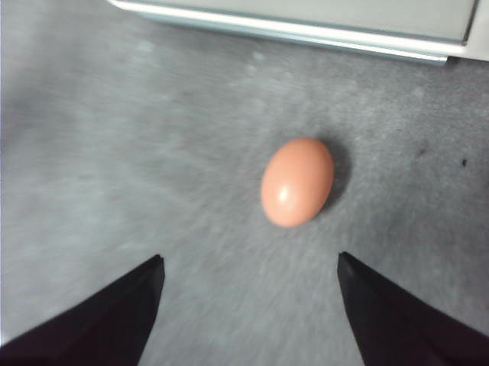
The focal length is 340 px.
- the egg aperture needed: 0.043 metres
